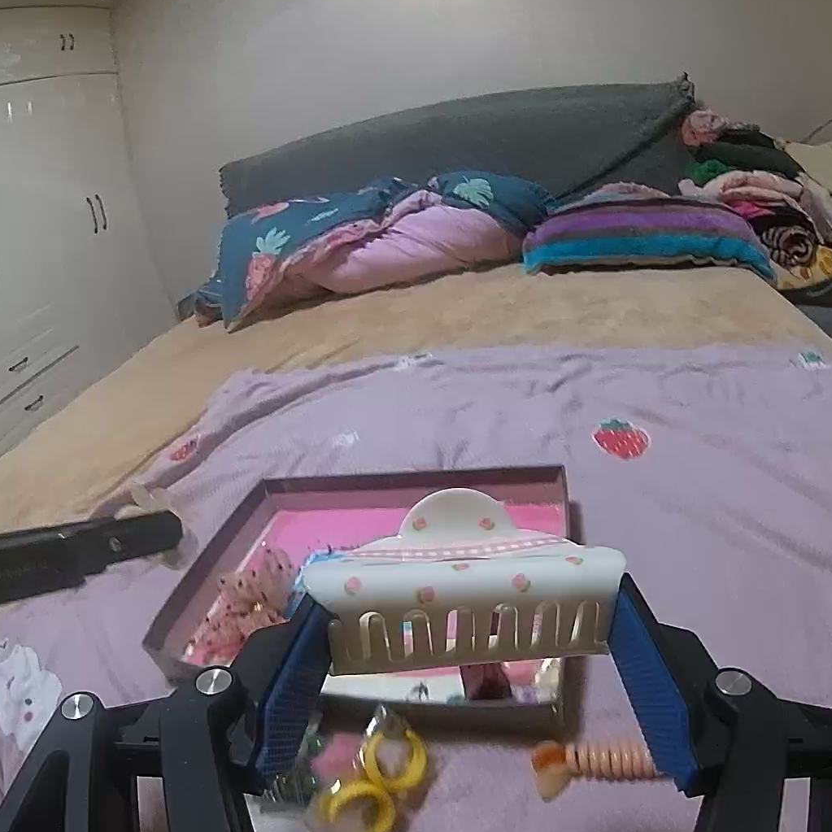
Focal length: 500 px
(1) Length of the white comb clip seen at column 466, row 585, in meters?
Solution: The physical length of the white comb clip seen at column 466, row 585 comes to roughly 0.072 meters.
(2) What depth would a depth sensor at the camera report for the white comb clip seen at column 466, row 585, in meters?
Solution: The camera's distance to the white comb clip seen at column 466, row 585 comes out to 0.108 meters.
